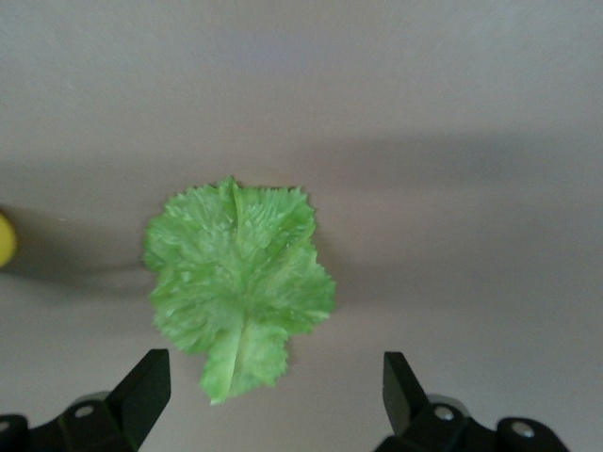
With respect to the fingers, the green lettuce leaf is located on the left.
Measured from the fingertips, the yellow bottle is 186 millimeters away.
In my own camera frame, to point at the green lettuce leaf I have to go up.
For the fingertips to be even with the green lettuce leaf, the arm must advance 68 millimeters.
